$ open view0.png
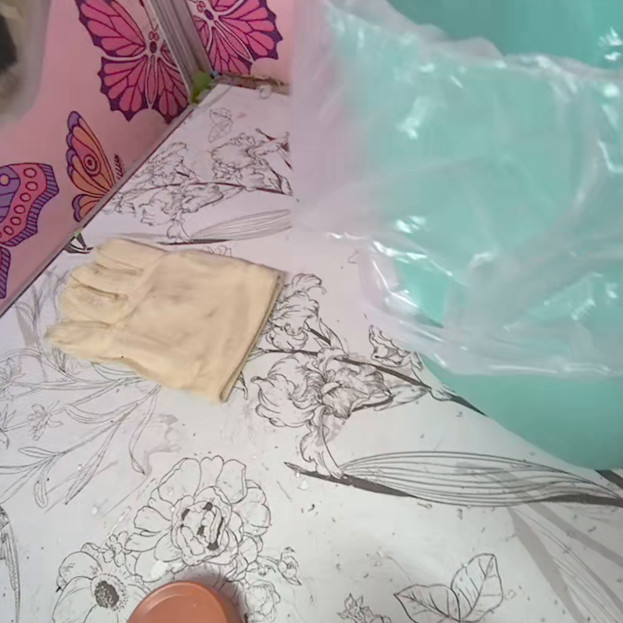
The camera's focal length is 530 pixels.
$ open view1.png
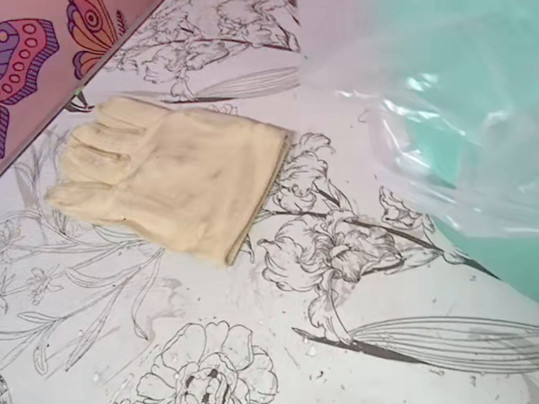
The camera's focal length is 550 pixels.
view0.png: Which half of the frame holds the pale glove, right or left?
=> Left
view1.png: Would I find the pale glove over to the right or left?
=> Left
